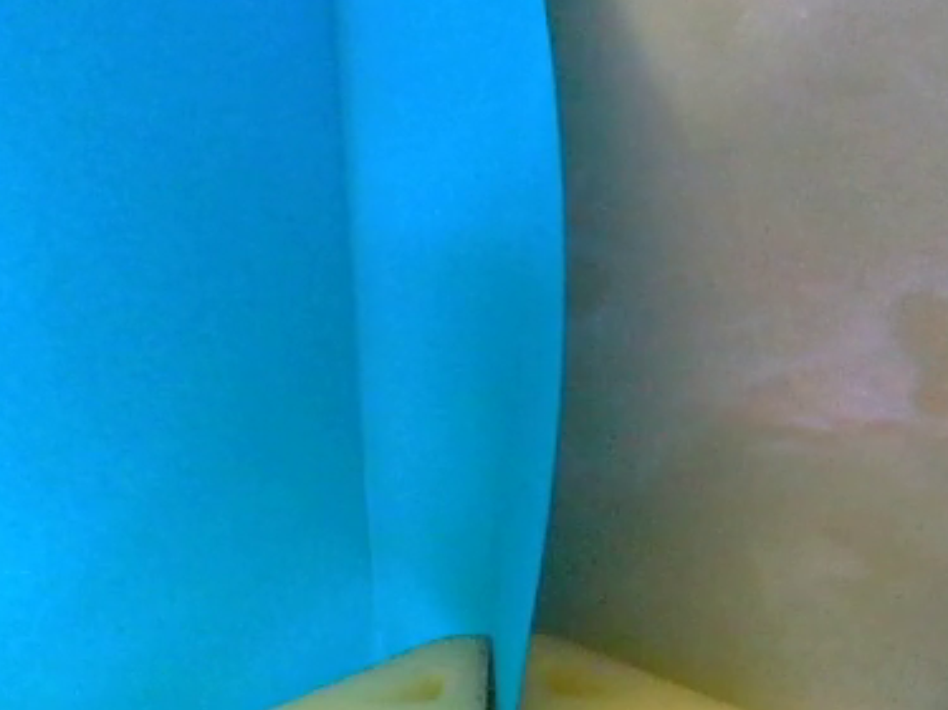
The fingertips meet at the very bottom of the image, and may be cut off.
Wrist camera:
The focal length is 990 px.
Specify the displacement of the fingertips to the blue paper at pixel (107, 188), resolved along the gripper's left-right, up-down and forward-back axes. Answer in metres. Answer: left 0.031 metres / up 0.047 metres / forward 0.006 metres
